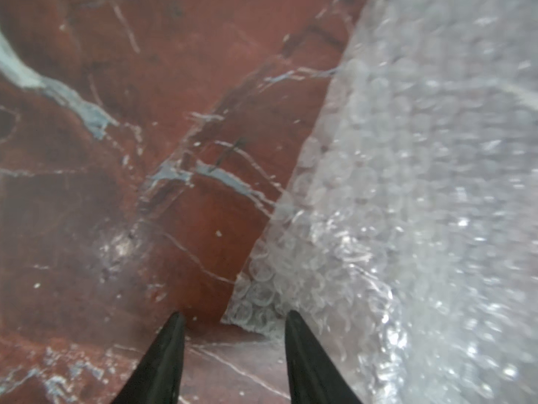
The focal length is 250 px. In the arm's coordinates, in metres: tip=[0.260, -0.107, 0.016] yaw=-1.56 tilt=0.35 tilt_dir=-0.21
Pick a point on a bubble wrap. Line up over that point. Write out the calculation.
Bubble wrap: at (423, 245)
Spot straight below the gripper: (232, 315)
Offset right in the picture ≈ 0.074 m
Offset up in the picture ≈ 0.026 m
Picture right, in the arm's axes = (cos(yaw), sin(yaw)) = (cos(-1.56), sin(-1.56)) = (0.011, -1.000)
Picture up, in the arm's axes = (-sin(yaw), cos(yaw)) = (1.000, 0.011)
Move = offset right · picture right + offset up · picture up = 0.074 · (0.011, -1.000) + 0.026 · (1.000, 0.011) = (0.027, -0.074) m
New position = tip + move = (0.260, -0.107) + (0.027, -0.074) = (0.287, -0.181) m
Length of the move = √(0.027² + (-0.074)²) = 0.079 m
Lined up before moving (within 0.02 m)? 0.079 ≥ 0.02, so no
